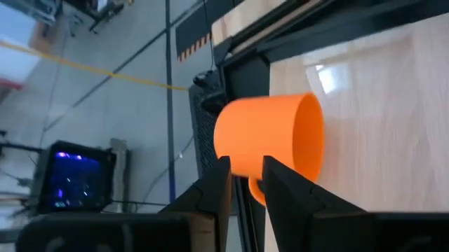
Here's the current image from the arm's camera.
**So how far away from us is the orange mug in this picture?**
Approximately 7.5 inches

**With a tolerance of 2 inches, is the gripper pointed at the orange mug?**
Yes

